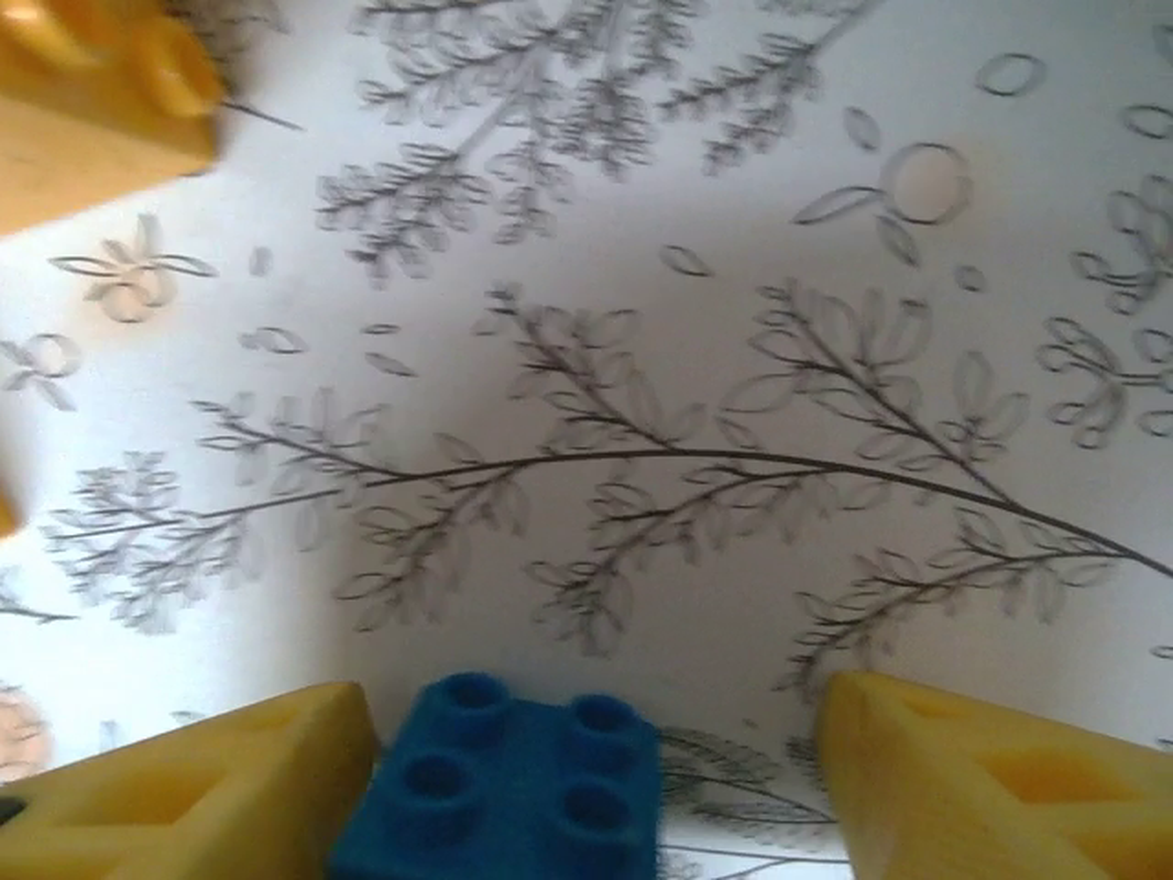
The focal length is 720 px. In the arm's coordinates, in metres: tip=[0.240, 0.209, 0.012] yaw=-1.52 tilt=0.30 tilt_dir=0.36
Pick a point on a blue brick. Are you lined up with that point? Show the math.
Blue brick: pixel (499, 780)
Where the gripper would land: (601, 712)
Offset right in the image ≈ -0.011 m
Offset up in the image ≈ -0.001 m
Image right, in the arm's axes = (cos(yaw), sin(yaw)) = (cos(-1.52), sin(-1.52)) = (0.051, -0.999)
Image up, in the arm's axes = (-sin(yaw), cos(yaw)) = (0.999, 0.051)
Move = offset right × image right + offset up × image up = -0.011 × (0.051, -0.999) + (-0.001) × (0.999, 0.051) = (-0.002, 0.011) m
Goal = tip + move = (0.240, 0.209) + (-0.002, 0.011) = (0.238, 0.220) m
Length of the move = √((-0.002)² + 0.011²) = 0.011 m
Lined up (within 0.02 m)? 0.011 < 0.02, so yes
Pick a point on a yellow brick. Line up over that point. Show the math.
Yellow brick: pixel (92, 101)
Where the gripper would land: (601, 712)
Offset right in the image ≈ -0.046 m
Offset up in the image ≈ 0.072 m
Image right, in the arm's axes = (cos(yaw), sin(yaw)) = (cos(-1.52), sin(-1.52)) = (0.051, -0.999)
Image up, in the arm's axes = (-sin(yaw), cos(yaw)) = (0.999, 0.051)
Move = offset right × image right + offset up × image up = -0.046 × (0.051, -0.999) + 0.072 × (0.999, 0.051) = (0.070, 0.050) m
Goal = tip + move = (0.240, 0.209) + (0.070, 0.050) = (0.310, 0.259) m
Length of the move = √(0.070² + 0.050²) = 0.086 m
Lined up already (within 0.02 m)? 0.086 ≥ 0.02, so no
